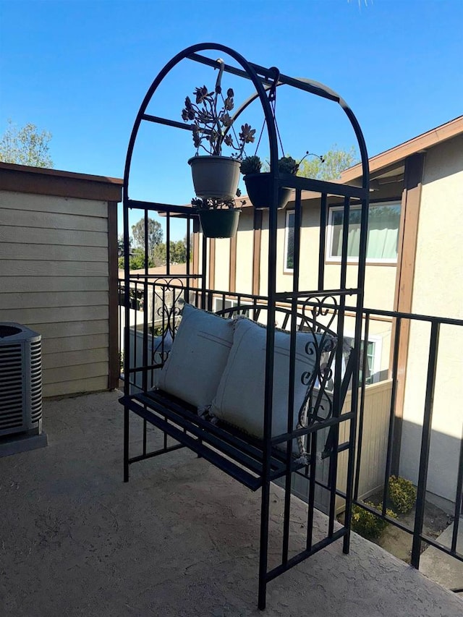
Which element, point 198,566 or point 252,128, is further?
point 252,128

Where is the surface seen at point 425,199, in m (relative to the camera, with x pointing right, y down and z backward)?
(2.53, -1.43, -5.29)

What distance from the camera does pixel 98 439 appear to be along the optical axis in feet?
8.04

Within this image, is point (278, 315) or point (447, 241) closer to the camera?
point (447, 241)

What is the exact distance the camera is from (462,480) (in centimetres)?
151

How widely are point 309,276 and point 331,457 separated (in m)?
6.00

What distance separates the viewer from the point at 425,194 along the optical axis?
5293mm

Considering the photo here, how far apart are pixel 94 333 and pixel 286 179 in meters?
2.49

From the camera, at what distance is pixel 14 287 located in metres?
2.91

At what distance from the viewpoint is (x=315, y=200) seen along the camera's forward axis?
676 centimetres

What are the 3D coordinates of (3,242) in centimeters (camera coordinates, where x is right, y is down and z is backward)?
(-161, -46, -285)

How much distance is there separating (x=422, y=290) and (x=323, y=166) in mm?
14986

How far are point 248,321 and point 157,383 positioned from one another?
24.2 inches

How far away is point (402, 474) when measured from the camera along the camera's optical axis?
5.52m

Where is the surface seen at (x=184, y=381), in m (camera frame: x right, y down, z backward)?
(-0.21, 0.32, -1.77)

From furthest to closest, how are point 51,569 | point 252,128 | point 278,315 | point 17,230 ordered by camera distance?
point 278,315, point 17,230, point 252,128, point 51,569

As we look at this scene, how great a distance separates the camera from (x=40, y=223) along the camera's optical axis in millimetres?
2951

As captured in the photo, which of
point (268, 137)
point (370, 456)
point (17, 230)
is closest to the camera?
point (268, 137)

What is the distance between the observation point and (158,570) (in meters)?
1.41

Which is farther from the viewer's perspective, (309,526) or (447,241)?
(447,241)

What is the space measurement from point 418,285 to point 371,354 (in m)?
1.36

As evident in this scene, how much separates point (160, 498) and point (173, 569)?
1.49ft

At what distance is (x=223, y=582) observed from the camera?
137 centimetres
